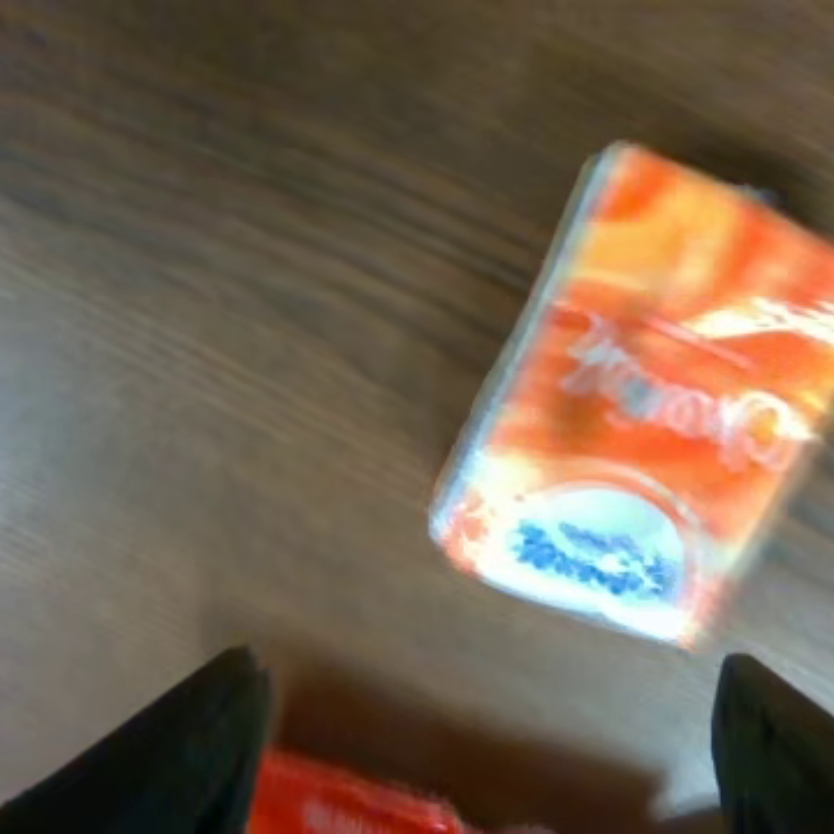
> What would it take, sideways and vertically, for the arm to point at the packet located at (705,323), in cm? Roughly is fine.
3 centimetres to the right and 4 centimetres up
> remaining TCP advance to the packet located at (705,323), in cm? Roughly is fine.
4 centimetres
